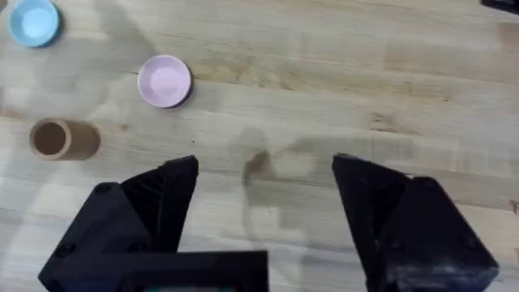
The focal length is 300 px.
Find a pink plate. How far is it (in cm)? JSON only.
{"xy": [165, 74], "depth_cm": 44.7}
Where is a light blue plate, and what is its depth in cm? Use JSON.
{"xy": [35, 16], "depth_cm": 46.2}
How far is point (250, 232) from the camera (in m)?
0.432
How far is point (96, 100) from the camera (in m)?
0.454
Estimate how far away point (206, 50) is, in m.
0.452
